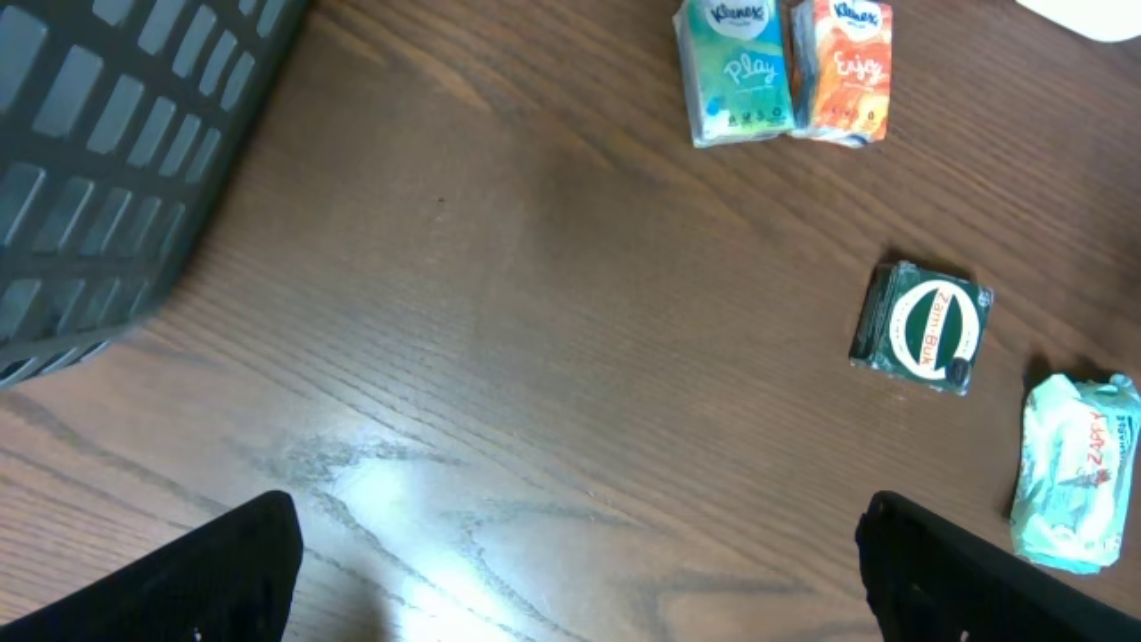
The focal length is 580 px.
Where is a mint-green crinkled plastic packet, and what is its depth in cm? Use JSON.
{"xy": [1079, 416], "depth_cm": 34.0}
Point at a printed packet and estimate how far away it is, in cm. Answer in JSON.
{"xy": [842, 27], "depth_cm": 30.2}
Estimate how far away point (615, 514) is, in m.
0.332
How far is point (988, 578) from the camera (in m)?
0.067
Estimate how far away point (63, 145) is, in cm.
16.9
